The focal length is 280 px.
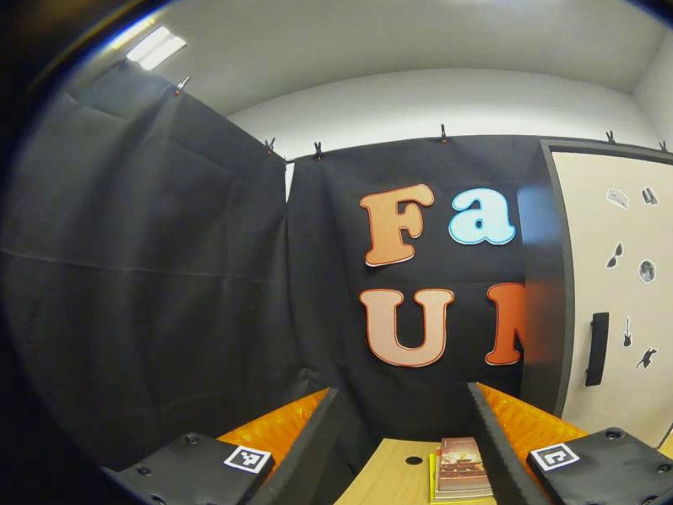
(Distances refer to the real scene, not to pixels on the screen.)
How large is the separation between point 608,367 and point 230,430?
92.6 cm

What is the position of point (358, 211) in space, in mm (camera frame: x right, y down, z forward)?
(84, -187, 1074)

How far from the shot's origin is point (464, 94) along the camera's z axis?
1.239m

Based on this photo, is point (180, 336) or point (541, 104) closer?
point (180, 336)

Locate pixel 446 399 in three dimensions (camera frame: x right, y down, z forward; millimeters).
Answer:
(357, 594, 760)

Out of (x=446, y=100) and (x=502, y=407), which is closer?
(x=502, y=407)

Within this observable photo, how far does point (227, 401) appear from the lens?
63.1 centimetres

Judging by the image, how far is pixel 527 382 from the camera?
514 mm

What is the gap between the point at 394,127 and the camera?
1325 mm

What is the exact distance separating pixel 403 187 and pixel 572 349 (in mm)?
888

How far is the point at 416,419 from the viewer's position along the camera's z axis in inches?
31.46

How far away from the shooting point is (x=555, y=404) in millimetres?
285

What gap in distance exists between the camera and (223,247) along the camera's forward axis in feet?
2.644

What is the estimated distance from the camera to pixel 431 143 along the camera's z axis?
1.023m

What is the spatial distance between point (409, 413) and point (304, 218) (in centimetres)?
98.8

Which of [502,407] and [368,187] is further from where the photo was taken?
[368,187]

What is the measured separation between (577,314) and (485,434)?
36.4cm

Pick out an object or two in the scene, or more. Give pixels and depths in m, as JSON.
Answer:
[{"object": "cabinet", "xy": [627, 298], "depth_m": 0.229}]
